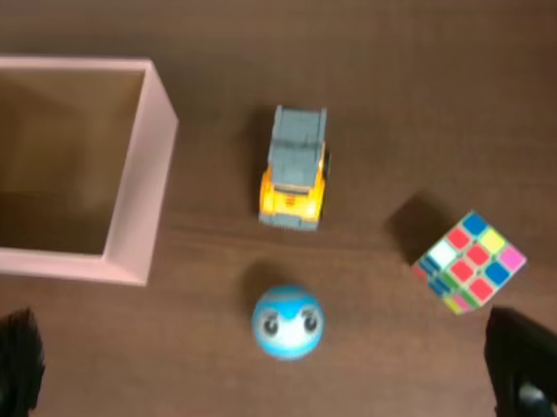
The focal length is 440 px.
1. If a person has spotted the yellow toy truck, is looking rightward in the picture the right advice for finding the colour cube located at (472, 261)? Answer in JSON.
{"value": "yes"}
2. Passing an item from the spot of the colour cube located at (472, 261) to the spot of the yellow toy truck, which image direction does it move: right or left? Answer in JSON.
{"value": "left"}
